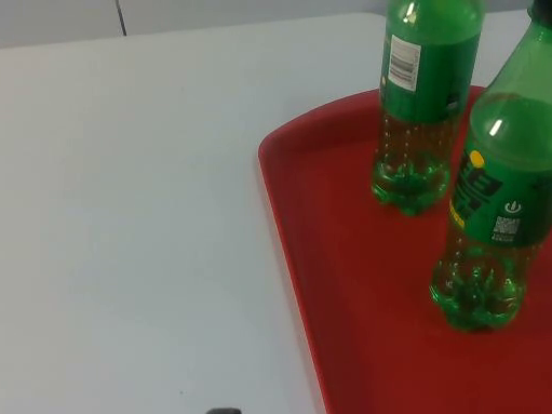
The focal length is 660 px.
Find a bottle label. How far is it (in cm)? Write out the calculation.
Position in the image: (425, 78)
Opposite edges: (382, 76), (470, 79)
Span in pixels = √((470 - 382)² + (79 - 76)²) = 88 px
Real span ≈ 5.8 cm
Distance from the camera = focal length × real span / span in pixels = 660 × 5.8 / 88 = 43.5 cm
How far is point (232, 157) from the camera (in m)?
0.59
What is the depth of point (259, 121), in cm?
62.6
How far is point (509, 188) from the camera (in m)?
0.36
